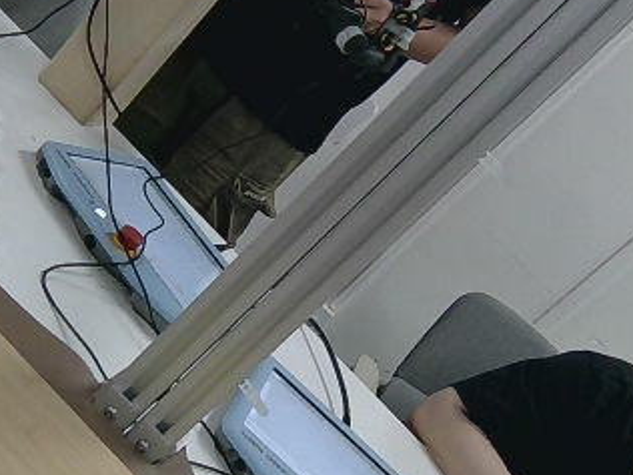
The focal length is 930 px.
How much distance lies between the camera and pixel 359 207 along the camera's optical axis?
1.907 feet

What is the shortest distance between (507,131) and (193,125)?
1151mm

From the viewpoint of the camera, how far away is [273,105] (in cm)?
160.8

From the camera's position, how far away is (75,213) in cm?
107.0

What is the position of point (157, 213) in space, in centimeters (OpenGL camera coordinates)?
(-19.8, 3.0, -115.3)

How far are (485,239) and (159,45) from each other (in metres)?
1.434

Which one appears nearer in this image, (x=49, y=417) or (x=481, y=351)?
(x=49, y=417)

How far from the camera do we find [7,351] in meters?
0.593

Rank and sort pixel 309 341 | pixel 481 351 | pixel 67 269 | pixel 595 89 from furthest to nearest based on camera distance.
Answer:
pixel 595 89, pixel 481 351, pixel 309 341, pixel 67 269

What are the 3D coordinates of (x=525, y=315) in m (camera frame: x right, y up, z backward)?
(0.571, -0.214, -2.524)

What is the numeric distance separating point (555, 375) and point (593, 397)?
61 millimetres

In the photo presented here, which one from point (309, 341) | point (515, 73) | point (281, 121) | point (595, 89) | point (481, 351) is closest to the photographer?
point (515, 73)

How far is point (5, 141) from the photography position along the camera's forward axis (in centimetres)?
108.3

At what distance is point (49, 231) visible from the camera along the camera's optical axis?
1.004m

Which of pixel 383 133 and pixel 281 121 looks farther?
pixel 281 121

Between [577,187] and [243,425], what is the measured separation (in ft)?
5.563

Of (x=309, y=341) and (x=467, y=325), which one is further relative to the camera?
(x=467, y=325)

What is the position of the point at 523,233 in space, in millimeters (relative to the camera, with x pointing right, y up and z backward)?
(554, 10, -2484)

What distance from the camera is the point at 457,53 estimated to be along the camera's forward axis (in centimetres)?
55.6

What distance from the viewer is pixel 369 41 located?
125.8cm

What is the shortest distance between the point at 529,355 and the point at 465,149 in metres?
1.291

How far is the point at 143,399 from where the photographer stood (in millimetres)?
632

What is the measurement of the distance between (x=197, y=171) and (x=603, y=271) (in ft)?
4.166
